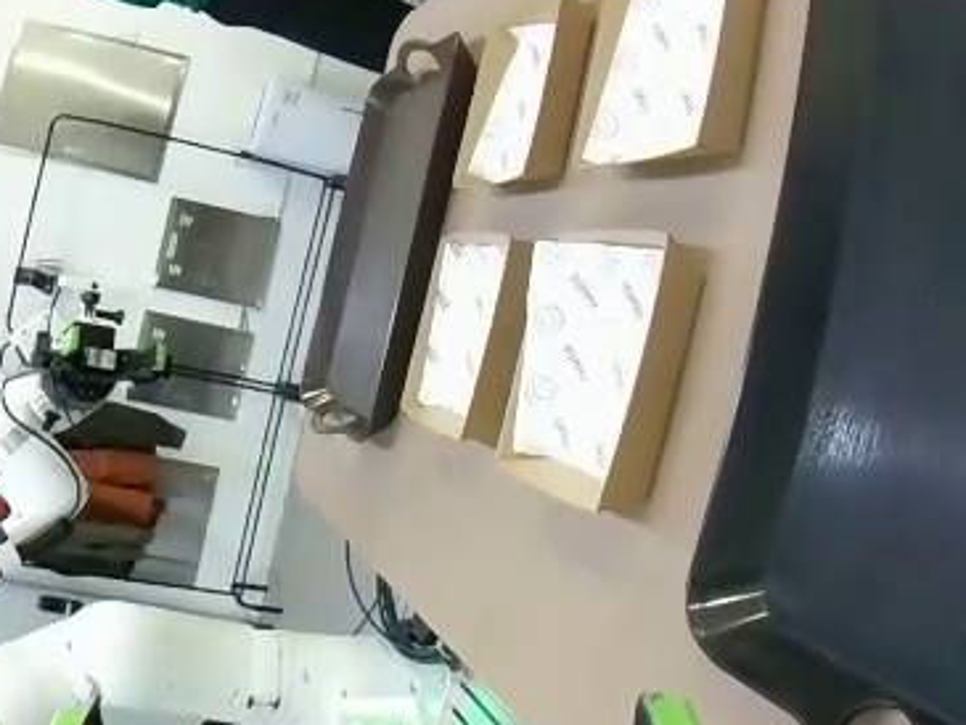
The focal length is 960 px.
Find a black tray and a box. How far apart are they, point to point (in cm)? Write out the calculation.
Black tray: pixel (948, 533), depth ≈ 28.6 cm
Box: pixel (615, 300), depth ≈ 49.6 cm
Difference across the image ≈ 12.7 cm
Depth difference = 49.6 - 28.6 = 21.0 cm
Distance = sqrt(difference across the image^2 + depth difference^2) = sqrt(12.7^2 + 21.0^2) = 24.5 cm
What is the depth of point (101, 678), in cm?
92.6
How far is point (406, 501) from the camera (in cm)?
78.8
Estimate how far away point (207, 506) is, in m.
4.515
